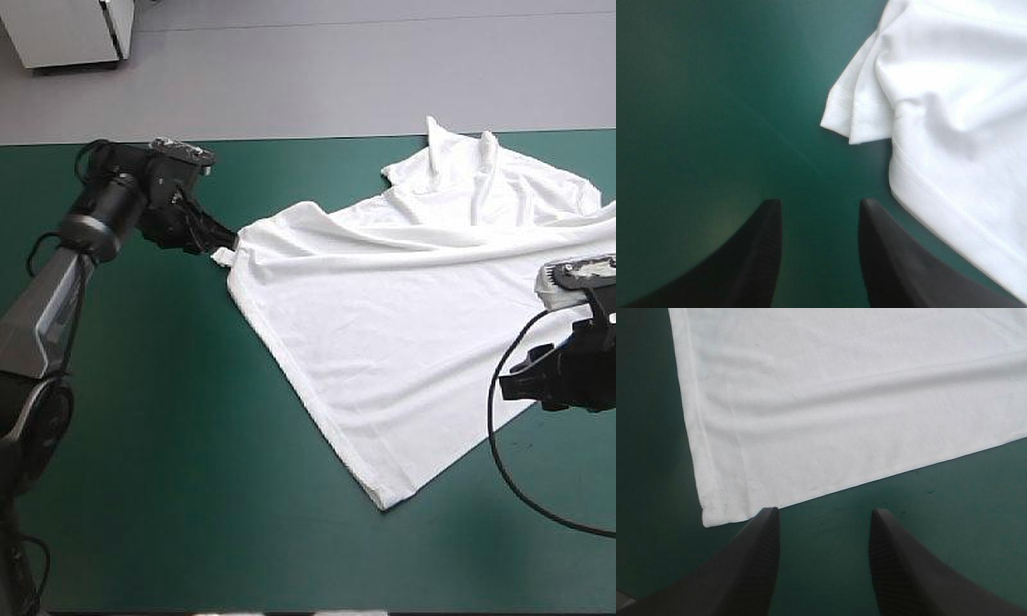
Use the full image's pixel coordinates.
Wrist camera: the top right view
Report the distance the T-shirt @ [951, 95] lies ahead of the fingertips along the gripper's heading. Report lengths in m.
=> About 0.100 m, forward only.
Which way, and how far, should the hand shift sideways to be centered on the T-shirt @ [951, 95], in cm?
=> Roughly 8.4 cm right for the T-shirt @ [951, 95].
